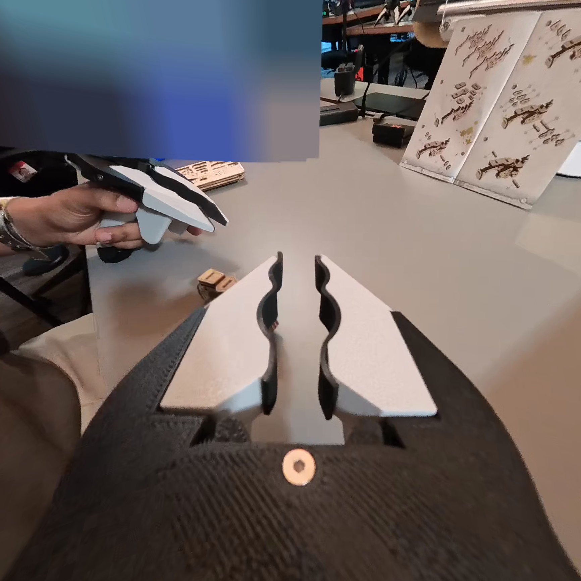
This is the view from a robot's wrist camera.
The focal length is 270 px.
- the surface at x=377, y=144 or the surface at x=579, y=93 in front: surface at x=579, y=93
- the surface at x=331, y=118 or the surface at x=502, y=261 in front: surface at x=502, y=261
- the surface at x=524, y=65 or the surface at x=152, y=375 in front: surface at x=152, y=375
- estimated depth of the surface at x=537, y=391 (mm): 163
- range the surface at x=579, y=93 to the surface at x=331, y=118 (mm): 387
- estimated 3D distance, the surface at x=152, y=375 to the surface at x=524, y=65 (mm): 414
